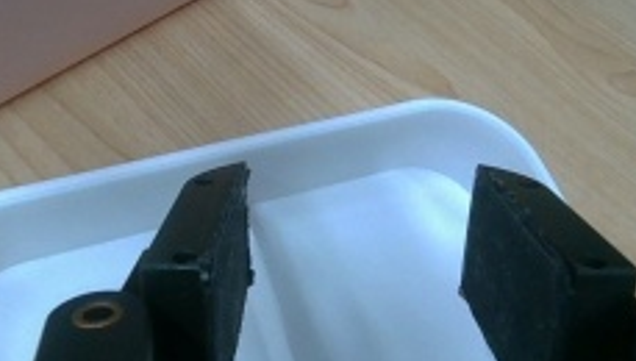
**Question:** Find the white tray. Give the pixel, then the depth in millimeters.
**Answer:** [129, 201], 151mm

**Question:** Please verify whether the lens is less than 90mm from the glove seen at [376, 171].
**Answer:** No glove in view, so I can't say.

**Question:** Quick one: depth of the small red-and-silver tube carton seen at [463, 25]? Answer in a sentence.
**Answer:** I can't spot any small red-and-silver tube carton.

